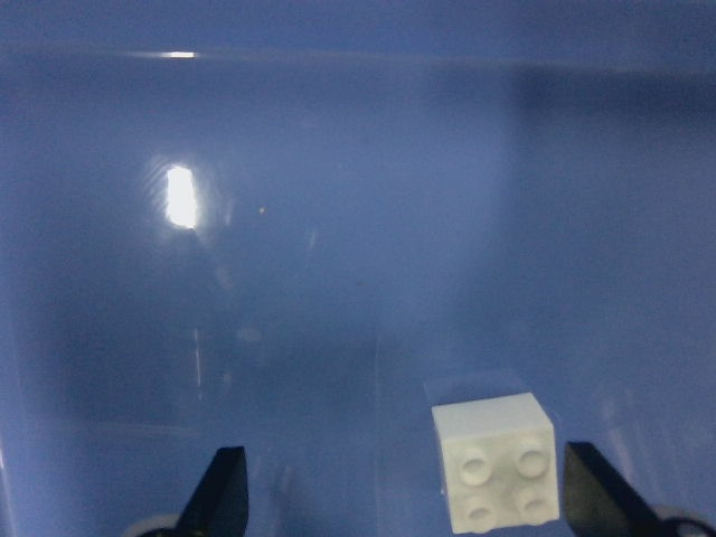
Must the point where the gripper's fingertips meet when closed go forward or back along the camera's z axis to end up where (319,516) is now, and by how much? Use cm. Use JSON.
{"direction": "forward", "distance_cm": 2.8}

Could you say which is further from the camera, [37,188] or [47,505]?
[47,505]

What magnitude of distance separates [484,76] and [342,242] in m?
0.07

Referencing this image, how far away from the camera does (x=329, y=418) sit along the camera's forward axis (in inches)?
7.04

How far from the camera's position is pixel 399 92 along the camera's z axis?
0.506ft

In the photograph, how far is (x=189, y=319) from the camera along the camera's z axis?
170 millimetres

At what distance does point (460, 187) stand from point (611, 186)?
0.157 ft

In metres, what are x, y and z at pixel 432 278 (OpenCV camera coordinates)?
(0.023, 0.002, 0.169)

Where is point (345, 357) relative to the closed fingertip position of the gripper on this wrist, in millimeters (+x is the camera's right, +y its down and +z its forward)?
(-18, -28, 14)

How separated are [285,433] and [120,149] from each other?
107 millimetres

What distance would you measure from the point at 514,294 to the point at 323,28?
10.1cm

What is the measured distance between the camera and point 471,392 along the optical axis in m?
0.18

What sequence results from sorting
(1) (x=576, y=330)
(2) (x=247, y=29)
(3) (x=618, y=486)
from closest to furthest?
(3) (x=618, y=486), (2) (x=247, y=29), (1) (x=576, y=330)

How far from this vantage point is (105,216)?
0.529 feet

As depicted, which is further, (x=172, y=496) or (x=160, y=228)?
(x=172, y=496)

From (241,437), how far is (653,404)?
5.69 inches

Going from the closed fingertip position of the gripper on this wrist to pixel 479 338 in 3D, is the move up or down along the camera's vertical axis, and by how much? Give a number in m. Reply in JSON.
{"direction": "up", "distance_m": 0.035}

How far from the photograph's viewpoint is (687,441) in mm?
185

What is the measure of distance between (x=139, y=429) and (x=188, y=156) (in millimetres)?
94

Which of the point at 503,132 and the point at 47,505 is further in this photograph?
the point at 47,505

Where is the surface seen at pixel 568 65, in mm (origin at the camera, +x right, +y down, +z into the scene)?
(62, -61, 155)

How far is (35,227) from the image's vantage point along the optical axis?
0.16 m

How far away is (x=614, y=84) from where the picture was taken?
15.7 centimetres

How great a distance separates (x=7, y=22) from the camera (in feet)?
0.47

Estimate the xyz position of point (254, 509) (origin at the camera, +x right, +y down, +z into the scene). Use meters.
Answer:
(-0.038, 0.086, 0.186)

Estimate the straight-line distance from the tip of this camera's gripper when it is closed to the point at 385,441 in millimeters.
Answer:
22

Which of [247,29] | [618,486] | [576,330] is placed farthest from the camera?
[576,330]
